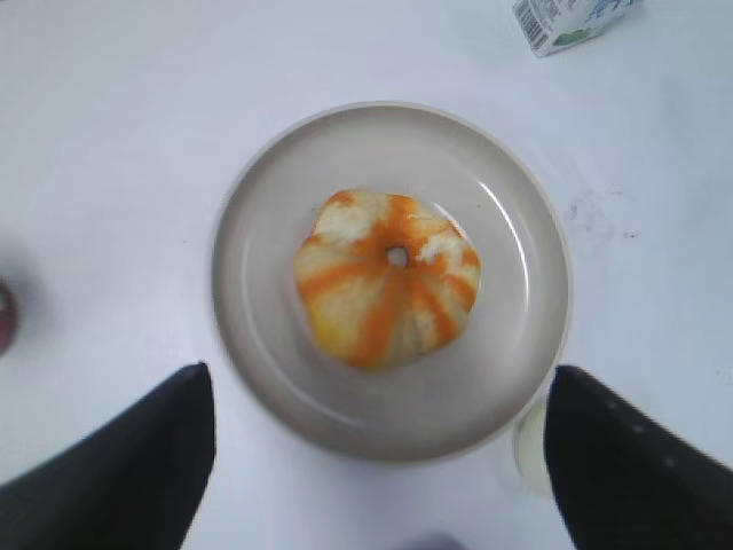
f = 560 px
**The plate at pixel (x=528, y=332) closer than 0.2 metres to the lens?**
Nope.

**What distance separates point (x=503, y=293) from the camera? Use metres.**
I'd estimate 0.353 metres.

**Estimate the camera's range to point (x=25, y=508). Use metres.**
Its depth is about 0.069 metres.

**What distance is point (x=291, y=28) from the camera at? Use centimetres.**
Looks like 36.7 centimetres.

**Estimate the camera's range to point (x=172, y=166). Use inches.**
13.5 inches from the camera.

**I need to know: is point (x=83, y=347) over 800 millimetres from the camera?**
Nope.

